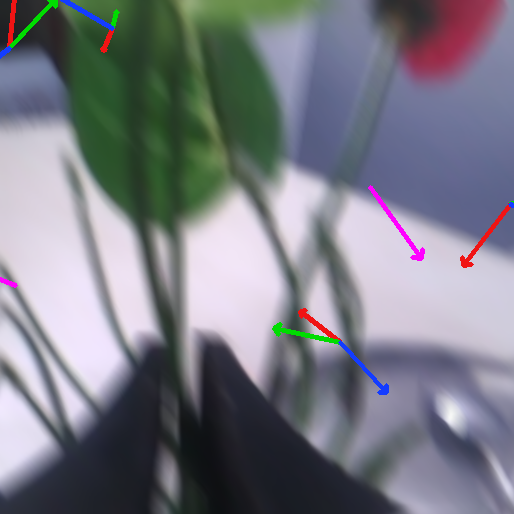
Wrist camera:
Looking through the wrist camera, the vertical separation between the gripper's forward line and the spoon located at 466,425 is 5.5 in down.
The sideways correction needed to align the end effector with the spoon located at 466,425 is 6.5 in to the right.
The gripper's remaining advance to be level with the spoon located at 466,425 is 5.9 in.
